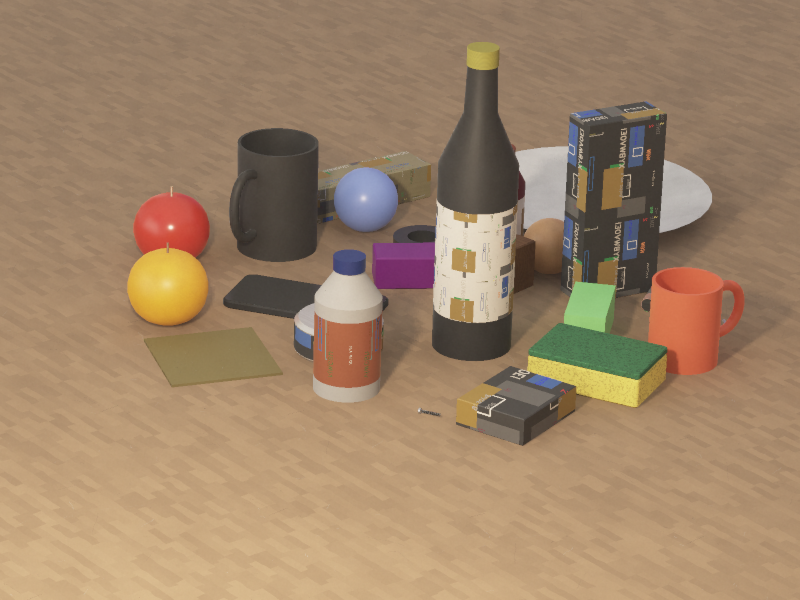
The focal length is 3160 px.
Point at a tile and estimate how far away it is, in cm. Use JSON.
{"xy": [212, 357], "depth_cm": 297.7}
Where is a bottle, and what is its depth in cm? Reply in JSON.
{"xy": [347, 332], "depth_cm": 287.3}
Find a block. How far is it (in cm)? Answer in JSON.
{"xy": [403, 265], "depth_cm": 313.3}
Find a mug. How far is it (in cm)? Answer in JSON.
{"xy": [691, 317], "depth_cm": 295.4}
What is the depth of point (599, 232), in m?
3.10
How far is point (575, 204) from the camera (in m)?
3.10
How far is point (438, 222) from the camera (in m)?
2.96
